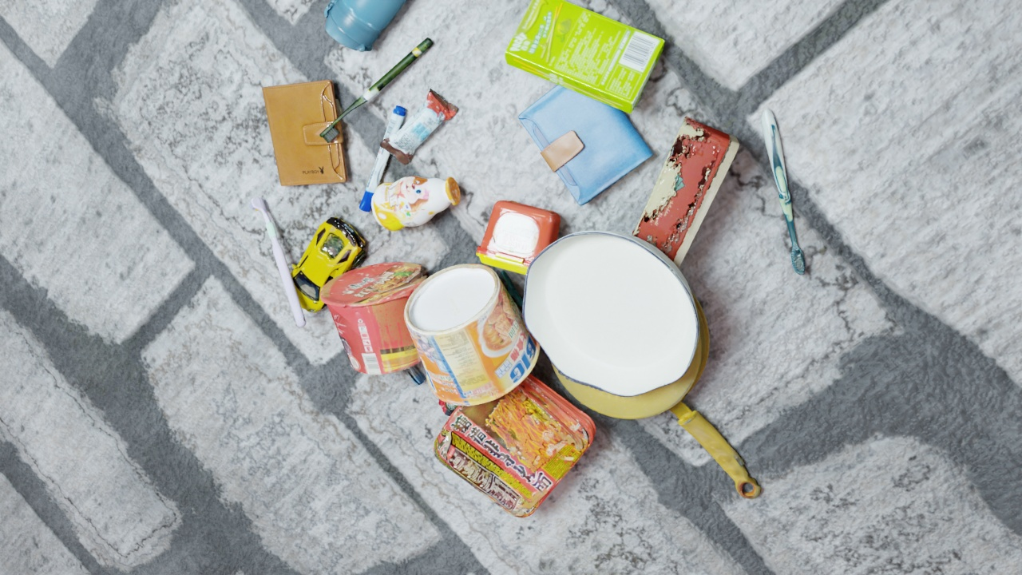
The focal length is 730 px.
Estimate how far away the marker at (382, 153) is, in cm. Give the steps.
Edge pixels: (402, 106), (361, 210)
Real size across the view ≈ 14.4 cm
Size in pixels = sqrt((402 - 361)^2 + (210 - 106)^2) = 112 px
Distance from the camera = focal length * real size / size in pixels = 730 * 14.4 / 112 = 93.9 cm
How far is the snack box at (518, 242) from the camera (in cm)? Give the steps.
Edge pixels: (489, 217), (558, 237)
Real size across the view ≈ 8.6 cm
Size in pixels = sqrt((558 - 489)^2 + (237 - 217)^2) = 72 px
Distance from the camera = focal length * real size / size in pixels = 730 * 8.6 / 72 = 87.2 cm
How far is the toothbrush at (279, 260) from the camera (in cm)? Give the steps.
Edge pixels: (257, 197), (304, 324)
Real size across the view ≈ 18.7 cm
Size in pixels = sqrt((304 - 257)^2 + (324 - 197)^2) = 135 px
Distance from the camera = focal length * real size / size in pixels = 730 * 18.7 / 135 = 101.1 cm
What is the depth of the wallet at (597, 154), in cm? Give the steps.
Edge pixels: (551, 89), (617, 181)
Real size across the view ≈ 13.1 cm
Size in pixels = sqrt((617 - 551)^2 + (181 - 89)^2) = 113 px
Distance from the camera = focal length * real size / size in pixels = 730 * 13.1 / 113 = 84.6 cm
